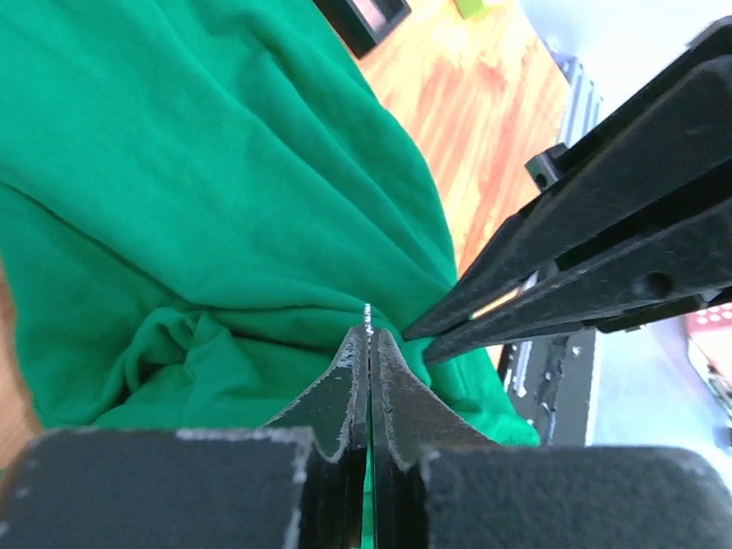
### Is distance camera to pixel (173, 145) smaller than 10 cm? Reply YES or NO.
NO

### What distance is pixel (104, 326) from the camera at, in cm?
19.6 cm

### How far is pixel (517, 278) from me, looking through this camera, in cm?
15.3 cm

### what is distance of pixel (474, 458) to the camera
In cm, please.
3.3 cm

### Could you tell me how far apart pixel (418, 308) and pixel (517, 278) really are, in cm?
13.5 cm

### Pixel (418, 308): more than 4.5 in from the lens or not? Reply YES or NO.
YES

